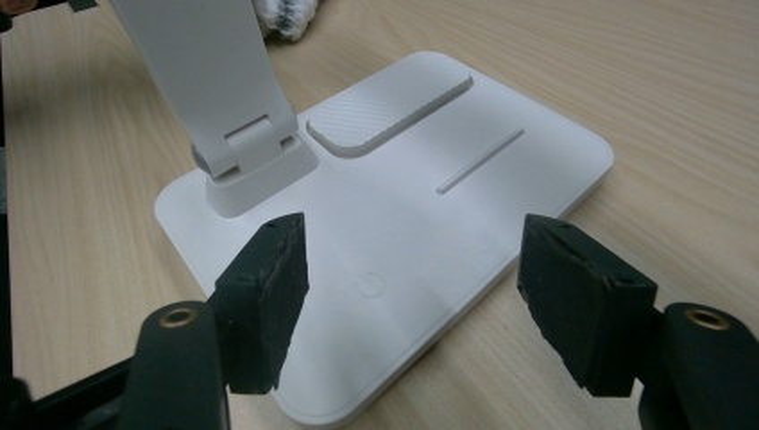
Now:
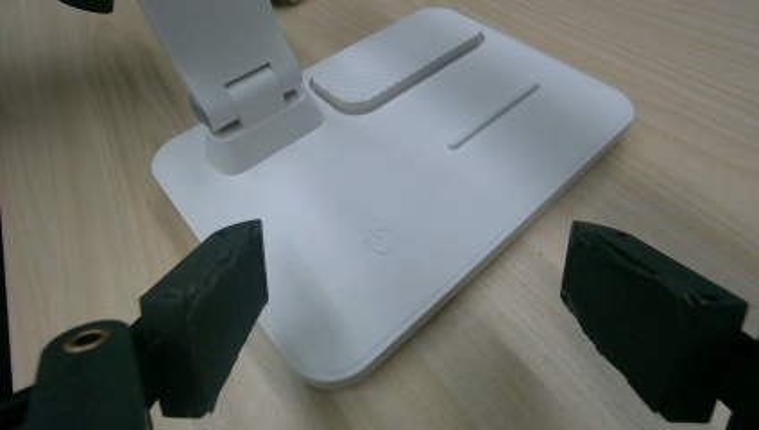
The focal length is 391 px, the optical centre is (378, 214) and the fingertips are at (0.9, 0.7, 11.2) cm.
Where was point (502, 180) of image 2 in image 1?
[486, 224]
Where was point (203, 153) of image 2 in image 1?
[203, 196]
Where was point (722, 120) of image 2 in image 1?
[699, 164]
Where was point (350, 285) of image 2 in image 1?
[341, 328]
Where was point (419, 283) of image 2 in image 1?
[406, 327]
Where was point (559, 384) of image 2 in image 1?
[537, 428]
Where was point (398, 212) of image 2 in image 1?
[387, 256]
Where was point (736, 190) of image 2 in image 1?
[711, 234]
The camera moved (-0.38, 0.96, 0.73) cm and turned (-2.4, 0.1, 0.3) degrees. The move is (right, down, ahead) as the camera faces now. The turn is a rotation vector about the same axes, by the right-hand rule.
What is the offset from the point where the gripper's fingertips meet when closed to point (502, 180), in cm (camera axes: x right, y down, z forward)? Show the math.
Match in image 1: (486, 224)
Lens distortion: small
Without the rotation = (486, 224) rotated by (2.4, -0.1, -0.3) degrees = (485, 207)
Shift in y = 207 - 180 = 27 px
Pixels from centre = 207 - 214 = -7 px
Depth = (focal length * move down - pixels from centre * move ahead) / shift = (391 * 0.96 - (-7) * 0.73) / 27 = (375.36 - (-5.11)) / 27 = 380.47 / 27 = 14.1 cm
Right of the camera = (x - centre x) * depth / focal length = (502 - 378) * 14.1 / 391 = 4.5 cm
Down from the camera = (y - centre y) * depth / focal length = (180 - 214) * 14.1 / 391 = -1.2 cm
Offset = (right, down, depth) - fingertips = (4.5, -1.2, 14.1) - (0.9, 0.7, 11.2) = (3.6, -1.9, 2.9) cm
Between the fingers? no
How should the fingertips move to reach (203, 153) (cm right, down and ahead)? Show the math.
Match in image 1: (203, 196)
Lens distortion: small
Without the rotation = (203, 196) rotated by (2.4, -0.1, -0.3) degrees = (202, 180)
Shift in y = 180 - 153 = 27 px
Pixels from centre = 180 - 214 = -34 px
Depth = (focal length * move down - pixels from centre * move ahead) / shift = (391 * 0.96 - (-34) * 0.73) / 27 = (375.36 - (-24.82)) / 27 = 400.18 / 27 = 14.8 cm
Right of the camera = (x - centre x) * depth / focal length = (203 - 378) * 14.8 / 391 = -6.6 cm
Down from the camera = (y - centre y) * depth / focal length = (153 - 214) * 14.8 / 391 = -2.3 cm
Offset = (right, down, depth) - fingertips = (-6.6, -2.3, 14.8) - (0.9, 0.7, 11.2) = (-7.5, -3.0, 3.6) cm
Between the fingers? no
